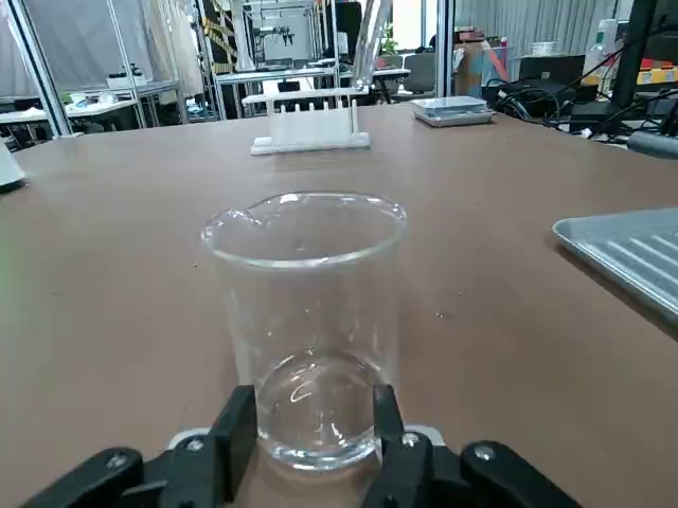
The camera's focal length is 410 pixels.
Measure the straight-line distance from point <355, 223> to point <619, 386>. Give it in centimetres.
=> That's roughly 15cm.
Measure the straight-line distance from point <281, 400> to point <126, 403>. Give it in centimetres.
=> That's roughly 9cm.
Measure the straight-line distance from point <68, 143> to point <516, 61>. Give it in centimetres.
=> That's roughly 126cm.
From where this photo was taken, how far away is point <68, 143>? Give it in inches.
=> Somewhere near 42in.
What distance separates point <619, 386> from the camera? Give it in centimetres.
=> The depth is 20cm.
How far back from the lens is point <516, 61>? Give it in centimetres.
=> Point <516, 61> sits about 118cm away.
